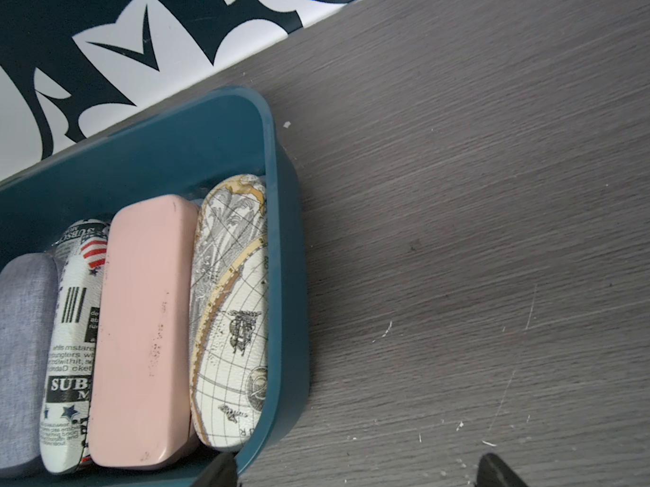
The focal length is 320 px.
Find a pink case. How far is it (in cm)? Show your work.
Position in the image: (140, 423)
Endpoints: (142, 468), (143, 201)
Apparent size = sqrt((143 - 142)**2 + (468 - 201)**2) = 267 px
Real size ~ 16.1 cm
Depth = focal length * real size / apparent size = 320 * 16.1 / 267 = 19.3 cm
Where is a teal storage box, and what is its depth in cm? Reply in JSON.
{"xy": [209, 140], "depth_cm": 26.2}
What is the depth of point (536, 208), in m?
0.21
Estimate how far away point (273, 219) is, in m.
0.19
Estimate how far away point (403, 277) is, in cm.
23.2
